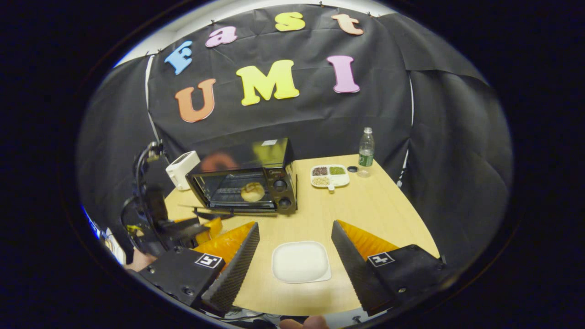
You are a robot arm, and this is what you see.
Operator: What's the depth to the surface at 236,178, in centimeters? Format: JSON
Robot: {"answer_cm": 59.0}
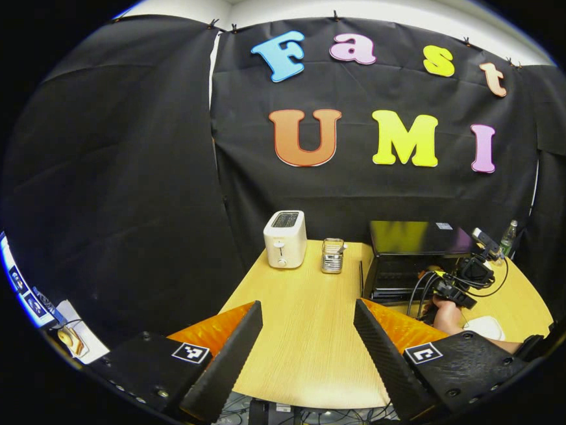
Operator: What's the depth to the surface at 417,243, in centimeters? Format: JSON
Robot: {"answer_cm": 44.1}
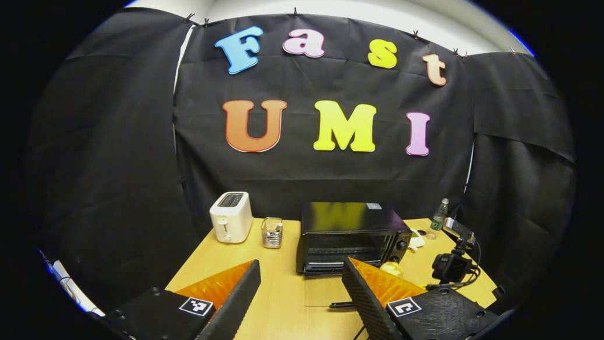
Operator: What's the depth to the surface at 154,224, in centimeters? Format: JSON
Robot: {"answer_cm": 61.3}
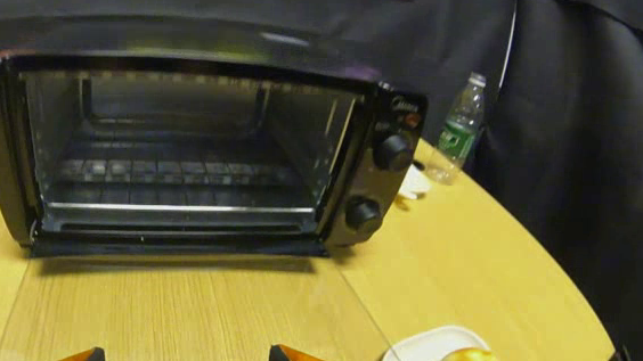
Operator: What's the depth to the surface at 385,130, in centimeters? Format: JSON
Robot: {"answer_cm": 27.9}
